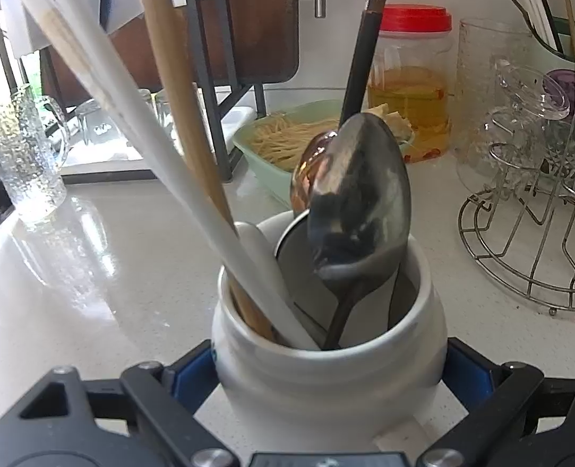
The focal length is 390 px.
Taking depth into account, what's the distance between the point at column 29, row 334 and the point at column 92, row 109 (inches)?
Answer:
The estimated distance from the point at column 92, row 109 to the point at column 29, row 334 is 12.7 inches.
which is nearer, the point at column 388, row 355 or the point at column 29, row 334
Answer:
Between the point at column 388, row 355 and the point at column 29, row 334, the one more in the foreground is the point at column 388, row 355.
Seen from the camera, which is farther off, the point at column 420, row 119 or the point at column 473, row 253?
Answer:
From the camera's viewpoint, the farther of the point at column 420, row 119 and the point at column 473, row 253 is the point at column 420, row 119.
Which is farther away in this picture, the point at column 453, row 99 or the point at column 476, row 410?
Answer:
Depth comparison of the point at column 453, row 99 and the point at column 476, row 410: the farther is the point at column 453, row 99.
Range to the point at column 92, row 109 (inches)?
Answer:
From the viewpoint of this photo, the point at column 92, row 109 is 18.5 inches away.
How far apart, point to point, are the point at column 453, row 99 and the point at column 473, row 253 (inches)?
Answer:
The distance separating the point at column 453, row 99 and the point at column 473, row 253 is roughly 8.0 inches.
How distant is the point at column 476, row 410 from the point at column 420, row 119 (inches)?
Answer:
The segment joining the point at column 420, row 119 and the point at column 476, row 410 has a length of 14.9 inches.
